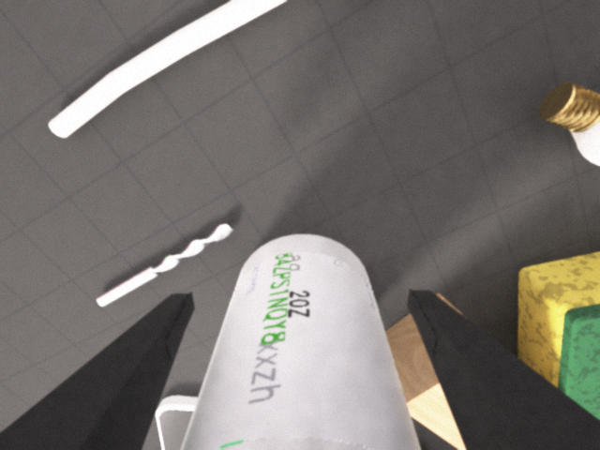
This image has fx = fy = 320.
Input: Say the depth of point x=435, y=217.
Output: Somewhere near 12.9cm.
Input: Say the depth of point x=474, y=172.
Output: Somewhere near 12.1cm.
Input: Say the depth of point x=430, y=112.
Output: Somewhere near 11.2cm.
